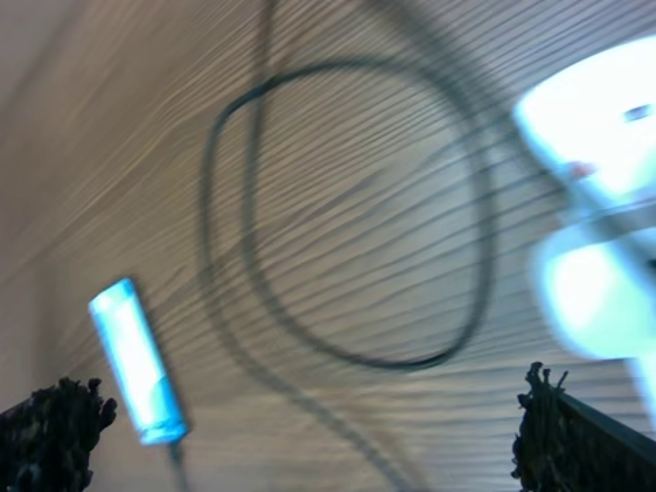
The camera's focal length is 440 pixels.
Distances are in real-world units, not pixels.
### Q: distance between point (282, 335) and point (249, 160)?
Estimated: 0.128 m.

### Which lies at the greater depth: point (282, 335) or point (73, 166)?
Point (73, 166) is further.

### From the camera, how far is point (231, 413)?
I'd estimate 0.372 m.

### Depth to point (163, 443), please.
Roughly 0.440 m.

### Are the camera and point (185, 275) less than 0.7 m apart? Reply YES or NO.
YES

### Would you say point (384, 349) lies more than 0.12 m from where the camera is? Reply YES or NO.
YES

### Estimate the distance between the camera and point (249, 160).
Estimated at 0.308 m.

